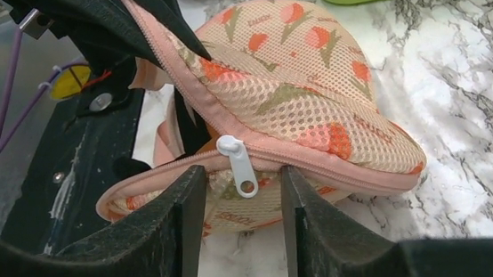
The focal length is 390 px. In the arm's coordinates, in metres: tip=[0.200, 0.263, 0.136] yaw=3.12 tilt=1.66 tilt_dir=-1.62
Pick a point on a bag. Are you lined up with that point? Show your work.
Bag: pixel (280, 93)
Spot straight below the gripper: (241, 170)
Error right in the picture: about 0.021 m
Error up in the picture: about 0.020 m
Picture right, in the arm's axes = (cos(yaw), sin(yaw)) = (cos(3.12), sin(3.12)) = (-1.000, 0.022)
Picture up, in the arm's axes = (-sin(yaw), cos(yaw)) = (-0.022, -1.000)
Move = error right * picture right + error up * picture up = 0.021 * (-1.000, 0.022) + 0.020 * (-0.022, -1.000) = (-0.021, -0.020) m
New position = tip + move = (0.200, 0.263) + (-0.021, -0.020) = (0.179, 0.243) m
Length of the move = sqrt((-0.021)^2 + (-0.020)^2) = 0.029 m
Lined up (within 0.02 m)? 0.029 >= 0.02, so no
